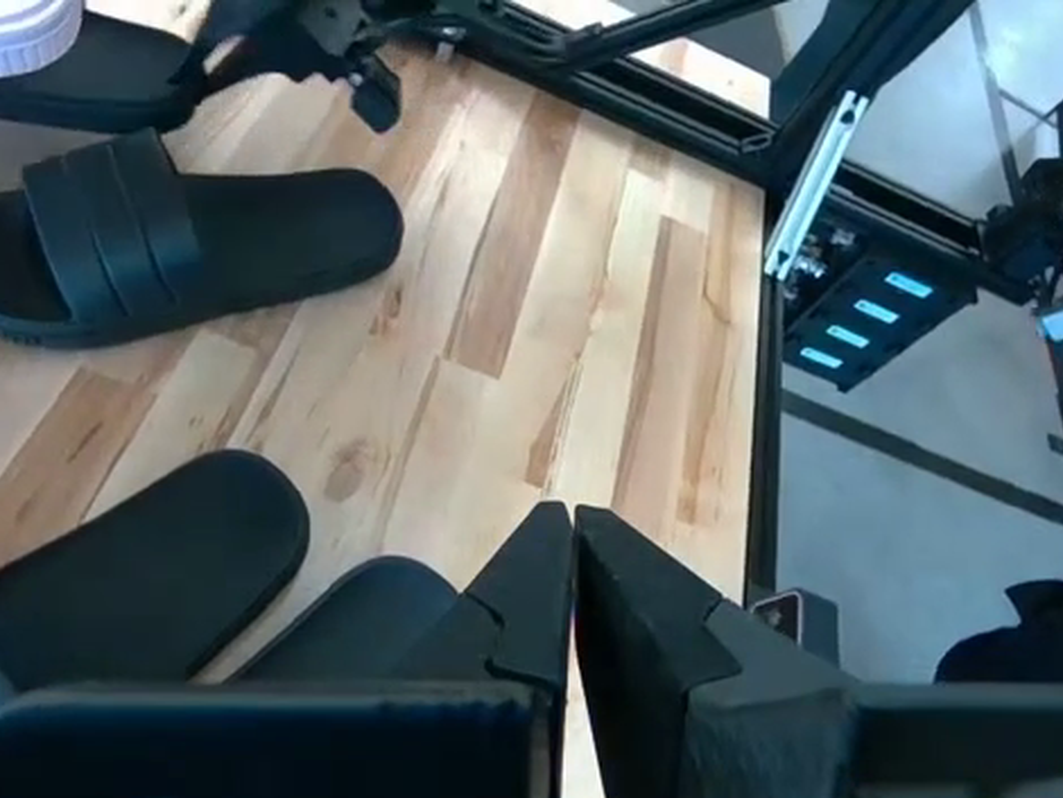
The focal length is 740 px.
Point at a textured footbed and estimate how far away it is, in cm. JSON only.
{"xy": [121, 606], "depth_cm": 30.9}
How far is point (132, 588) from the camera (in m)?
0.315
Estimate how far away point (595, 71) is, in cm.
66.6
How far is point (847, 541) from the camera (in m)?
1.612
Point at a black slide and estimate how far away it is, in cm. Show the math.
Pixel: (132, 249)
Opposite edges: (133, 134), (180, 327)
Apparent size = √((180 - 133)² + (327 - 134)²) = 199 px
Real size ≈ 10.5 cm
Distance = focal length · real size / apparent size = 740 · 10.5 / 199 = 39.0 cm
